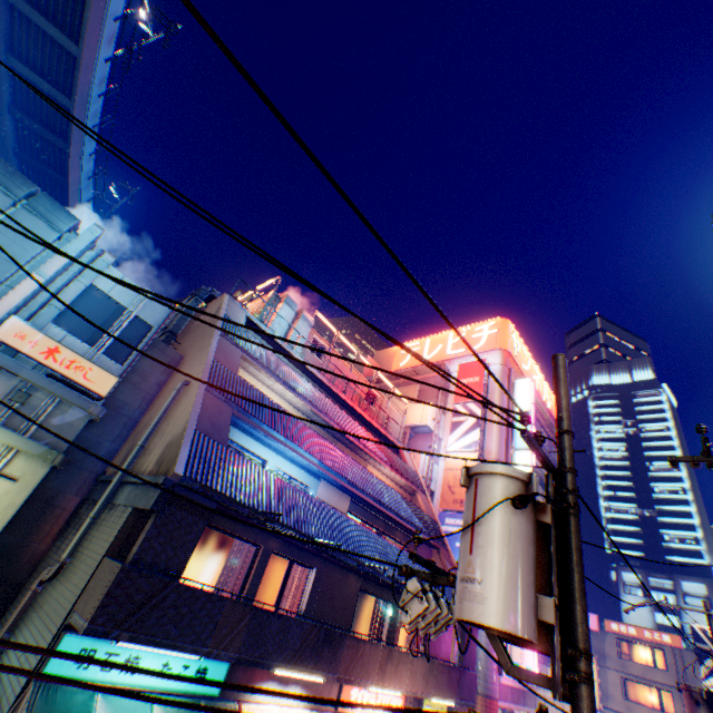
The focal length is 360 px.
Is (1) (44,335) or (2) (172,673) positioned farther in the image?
(1) (44,335)

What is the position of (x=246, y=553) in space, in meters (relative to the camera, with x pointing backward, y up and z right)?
(-11.38, -6.28, -3.50)

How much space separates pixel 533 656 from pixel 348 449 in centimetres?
1551

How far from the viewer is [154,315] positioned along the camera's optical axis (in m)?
11.9

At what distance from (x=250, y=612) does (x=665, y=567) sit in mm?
73849

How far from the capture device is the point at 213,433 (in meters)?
10.9

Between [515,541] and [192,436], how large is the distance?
880cm

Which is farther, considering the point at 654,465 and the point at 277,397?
the point at 654,465

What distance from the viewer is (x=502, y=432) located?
2828 centimetres

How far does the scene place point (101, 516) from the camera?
32.3ft

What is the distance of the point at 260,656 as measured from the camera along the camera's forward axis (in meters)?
9.38

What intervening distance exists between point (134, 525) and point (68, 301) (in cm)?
642

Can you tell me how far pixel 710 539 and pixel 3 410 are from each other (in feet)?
270

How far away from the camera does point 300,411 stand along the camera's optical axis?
18859 mm

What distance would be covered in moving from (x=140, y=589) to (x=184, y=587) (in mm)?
973

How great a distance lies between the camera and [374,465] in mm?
22281

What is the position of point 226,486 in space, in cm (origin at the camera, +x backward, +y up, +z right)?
(-992, -361, -361)

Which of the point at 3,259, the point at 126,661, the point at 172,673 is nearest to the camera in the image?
the point at 172,673

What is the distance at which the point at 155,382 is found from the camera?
45.7 ft

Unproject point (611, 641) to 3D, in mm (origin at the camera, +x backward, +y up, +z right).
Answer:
(-35062, -27995, 25037)

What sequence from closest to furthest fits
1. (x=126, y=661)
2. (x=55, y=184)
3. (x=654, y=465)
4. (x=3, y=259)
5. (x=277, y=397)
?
(x=126, y=661) < (x=3, y=259) < (x=277, y=397) < (x=55, y=184) < (x=654, y=465)

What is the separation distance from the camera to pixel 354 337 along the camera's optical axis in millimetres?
74875

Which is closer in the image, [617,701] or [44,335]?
[44,335]
